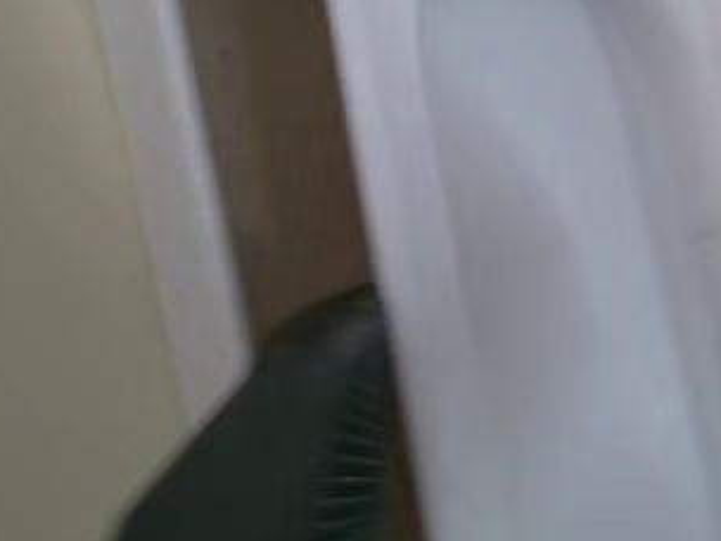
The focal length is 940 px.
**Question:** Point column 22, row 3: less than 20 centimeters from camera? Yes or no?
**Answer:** yes

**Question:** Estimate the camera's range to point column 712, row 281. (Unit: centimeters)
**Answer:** Point column 712, row 281 sits about 16.0 centimeters away.

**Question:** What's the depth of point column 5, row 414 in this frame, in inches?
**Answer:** The depth is 4.4 inches.

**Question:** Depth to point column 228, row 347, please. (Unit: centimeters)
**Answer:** Point column 228, row 347 sits about 11.4 centimeters away.

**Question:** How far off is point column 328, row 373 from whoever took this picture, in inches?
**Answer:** Around 3.1 inches.

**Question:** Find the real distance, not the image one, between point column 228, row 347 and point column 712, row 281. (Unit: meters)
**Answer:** They're about 0.090 meters apart.

